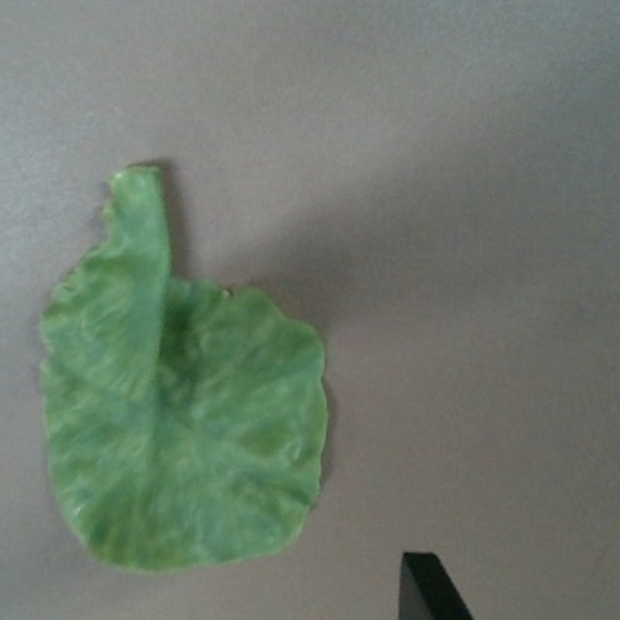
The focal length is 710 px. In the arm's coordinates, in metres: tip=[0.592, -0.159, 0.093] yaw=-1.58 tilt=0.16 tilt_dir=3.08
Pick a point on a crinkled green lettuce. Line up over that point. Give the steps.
Crinkled green lettuce: at (181, 385)
Spot straight below the gripper: (210, 430)
Gap right in the picture ≈ -0.010 m
Gap up in the picture ≈ 0.017 m
Picture right, in the arm's axes = (cos(yaw), sin(yaw)) = (cos(-1.58), sin(-1.58)) = (-0.009, -1.000)
Picture up, in the arm's axes = (-sin(yaw), cos(yaw)) = (1.000, -0.009)
Move = gap right · picture right + gap up · picture up = -0.010 · (-0.009, -1.000) + 0.017 · (1.000, -0.009) = (0.017, 0.010) m
Goal = tip + move = (0.592, -0.159) + (0.017, 0.010) = (0.609, -0.149) m
Length of the move = √(0.017² + 0.010²) = 0.01972 m
Lined up already (within 0.02 m)? 0.01972 < 0.02, so yes
